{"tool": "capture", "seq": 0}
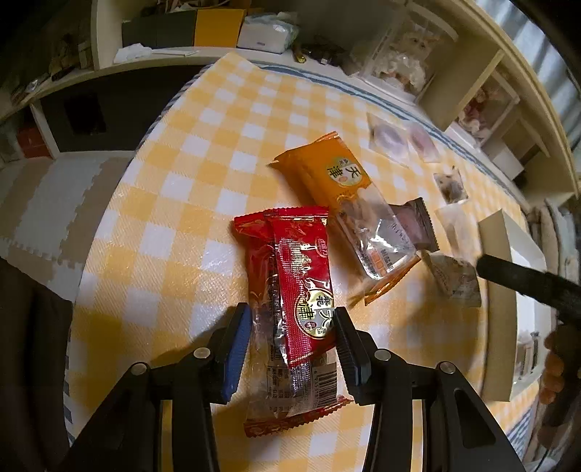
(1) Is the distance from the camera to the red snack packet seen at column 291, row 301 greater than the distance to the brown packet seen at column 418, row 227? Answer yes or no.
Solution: no
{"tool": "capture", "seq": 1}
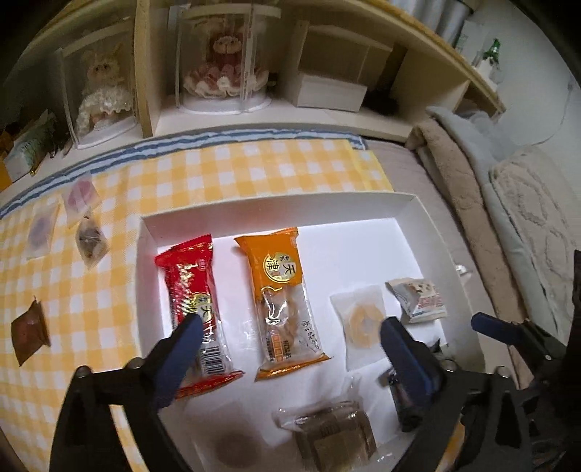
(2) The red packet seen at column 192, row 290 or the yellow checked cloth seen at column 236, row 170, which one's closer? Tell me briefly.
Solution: Looks like the red packet.
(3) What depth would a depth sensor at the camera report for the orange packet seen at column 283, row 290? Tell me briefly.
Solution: Around 18.4 cm.
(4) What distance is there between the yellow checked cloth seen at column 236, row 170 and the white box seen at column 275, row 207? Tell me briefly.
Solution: It comes to 7.9 cm.
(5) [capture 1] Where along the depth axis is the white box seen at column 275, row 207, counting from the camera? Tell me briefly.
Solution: About 20.2 cm.
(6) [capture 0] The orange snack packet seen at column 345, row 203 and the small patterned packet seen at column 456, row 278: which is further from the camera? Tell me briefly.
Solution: The small patterned packet.
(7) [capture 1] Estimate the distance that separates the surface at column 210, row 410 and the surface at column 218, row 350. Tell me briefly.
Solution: Close to 4.9 cm.
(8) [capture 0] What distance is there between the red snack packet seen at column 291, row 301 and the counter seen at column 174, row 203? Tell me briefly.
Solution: I'd say 10.1 cm.
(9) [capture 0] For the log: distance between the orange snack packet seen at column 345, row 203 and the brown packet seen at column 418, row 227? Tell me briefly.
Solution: Roughly 9.0 cm in a straight line.
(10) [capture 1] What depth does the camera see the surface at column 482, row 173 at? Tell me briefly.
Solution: About 30.1 cm.
